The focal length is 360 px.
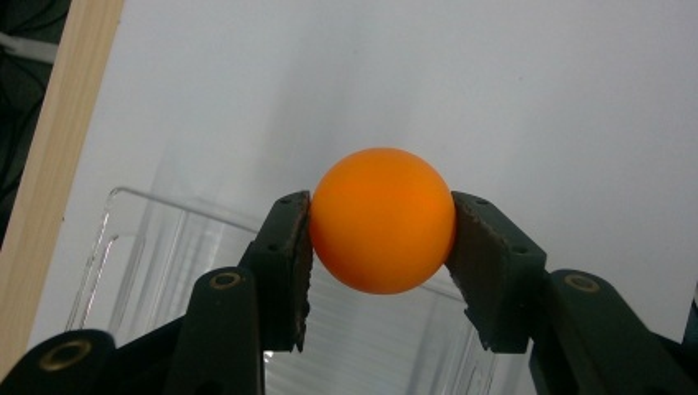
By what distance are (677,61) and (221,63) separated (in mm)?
342

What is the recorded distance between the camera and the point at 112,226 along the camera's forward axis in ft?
1.09

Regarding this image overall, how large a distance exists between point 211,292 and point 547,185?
0.25 meters

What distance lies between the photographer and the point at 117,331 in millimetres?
324

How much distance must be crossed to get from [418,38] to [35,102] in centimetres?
153.0

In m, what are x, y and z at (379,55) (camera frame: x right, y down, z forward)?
(0.024, -0.113, 0.284)

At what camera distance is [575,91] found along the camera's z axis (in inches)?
9.80

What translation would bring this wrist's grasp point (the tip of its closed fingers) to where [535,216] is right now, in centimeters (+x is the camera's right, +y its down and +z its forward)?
(12.2, 0.6, 13.7)

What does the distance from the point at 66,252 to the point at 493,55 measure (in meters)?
0.42

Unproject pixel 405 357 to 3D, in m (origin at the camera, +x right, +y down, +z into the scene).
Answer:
(0.042, 0.118, 0.262)

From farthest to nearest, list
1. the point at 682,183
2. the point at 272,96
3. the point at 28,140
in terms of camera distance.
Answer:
the point at 28,140, the point at 272,96, the point at 682,183

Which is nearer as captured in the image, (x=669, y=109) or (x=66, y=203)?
(x=669, y=109)

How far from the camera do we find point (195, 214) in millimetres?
311

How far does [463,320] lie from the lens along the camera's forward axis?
255mm

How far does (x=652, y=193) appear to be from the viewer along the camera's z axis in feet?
0.77

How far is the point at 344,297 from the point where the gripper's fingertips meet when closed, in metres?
0.18

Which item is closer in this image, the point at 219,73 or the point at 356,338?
the point at 356,338

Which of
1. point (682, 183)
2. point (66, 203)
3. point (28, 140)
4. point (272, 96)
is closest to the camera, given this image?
point (682, 183)

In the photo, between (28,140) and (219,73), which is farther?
(28,140)

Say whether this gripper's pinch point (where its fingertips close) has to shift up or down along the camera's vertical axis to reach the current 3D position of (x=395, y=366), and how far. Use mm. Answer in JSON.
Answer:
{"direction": "down", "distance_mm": 117}

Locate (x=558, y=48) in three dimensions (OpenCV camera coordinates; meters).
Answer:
(0.150, -0.107, 0.253)

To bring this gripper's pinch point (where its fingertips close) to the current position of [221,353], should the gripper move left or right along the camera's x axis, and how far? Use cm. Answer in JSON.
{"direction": "left", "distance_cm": 2.8}

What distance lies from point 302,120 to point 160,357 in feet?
0.82

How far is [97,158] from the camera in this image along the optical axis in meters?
0.34

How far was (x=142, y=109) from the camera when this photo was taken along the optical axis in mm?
334

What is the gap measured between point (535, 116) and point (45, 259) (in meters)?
0.47

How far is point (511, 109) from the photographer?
0.26 metres
